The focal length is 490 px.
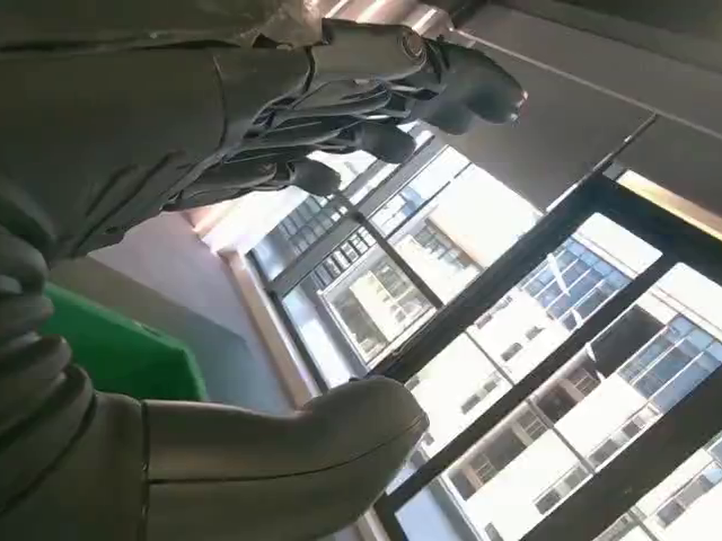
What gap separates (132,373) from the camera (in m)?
0.535

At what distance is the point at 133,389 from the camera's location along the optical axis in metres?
0.530

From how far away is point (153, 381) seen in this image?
531mm

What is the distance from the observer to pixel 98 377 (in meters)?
0.519
